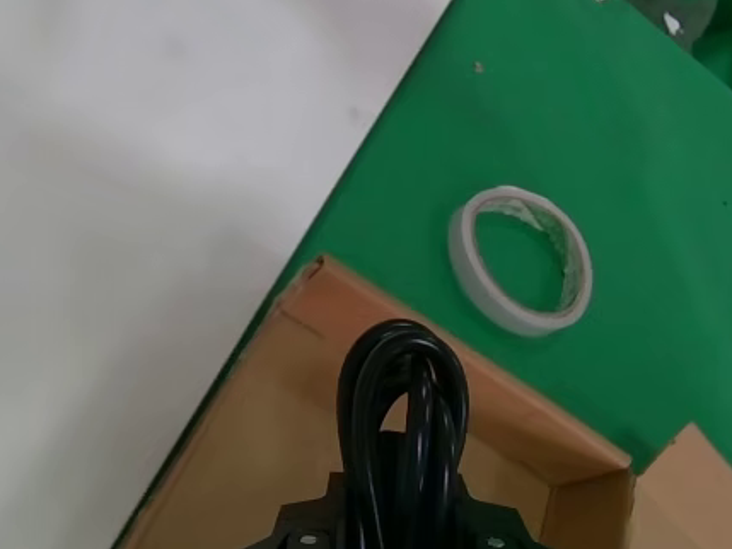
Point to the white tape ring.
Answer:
(521,261)

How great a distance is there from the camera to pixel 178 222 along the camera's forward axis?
12.11 inches

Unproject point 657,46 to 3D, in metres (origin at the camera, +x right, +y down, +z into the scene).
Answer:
(0.256, -0.200, 0.578)

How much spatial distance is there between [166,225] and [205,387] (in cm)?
7.7

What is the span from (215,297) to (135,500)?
9.1cm

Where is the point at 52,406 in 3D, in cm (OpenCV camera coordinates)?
(-11.9, 5.0, 25.4)

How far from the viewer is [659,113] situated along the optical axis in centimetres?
53.7

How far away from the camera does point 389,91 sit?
40.5cm

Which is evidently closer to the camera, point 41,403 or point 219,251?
point 41,403

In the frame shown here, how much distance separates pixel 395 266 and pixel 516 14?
25.8 cm

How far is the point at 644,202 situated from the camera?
480 millimetres

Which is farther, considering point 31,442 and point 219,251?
point 219,251

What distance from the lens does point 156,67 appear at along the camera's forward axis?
0.33 meters

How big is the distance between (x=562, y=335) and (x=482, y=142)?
13.1 cm

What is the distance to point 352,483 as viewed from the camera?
14.2 centimetres

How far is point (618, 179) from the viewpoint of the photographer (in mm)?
476

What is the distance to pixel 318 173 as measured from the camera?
1.165 ft

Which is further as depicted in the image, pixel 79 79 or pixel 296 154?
pixel 296 154
